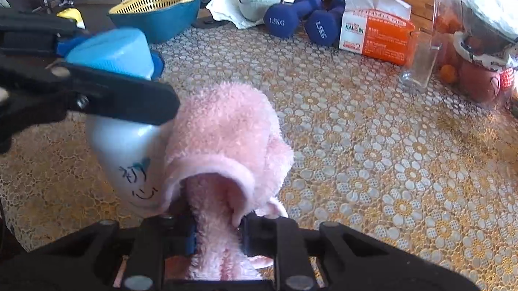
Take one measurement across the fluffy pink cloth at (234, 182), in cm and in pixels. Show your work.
Physical size ~ 5.1 cm
Edge pixels: (164, 176), (281, 187)
Size in the image = sqrt((281 - 164)**2 + (187 - 176)**2) = 118 px
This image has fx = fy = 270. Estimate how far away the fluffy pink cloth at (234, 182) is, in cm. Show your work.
Distance from the camera = focal length * physical size / size in the image = 270 * 5.1 / 118 = 11.7 cm
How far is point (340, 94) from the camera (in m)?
0.328
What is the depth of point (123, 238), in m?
0.085
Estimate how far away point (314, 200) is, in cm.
22.1
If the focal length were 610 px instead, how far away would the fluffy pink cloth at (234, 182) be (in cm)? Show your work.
Distance from the camera = focal length * physical size / size in the image = 610 * 5.1 / 118 = 26.4 cm
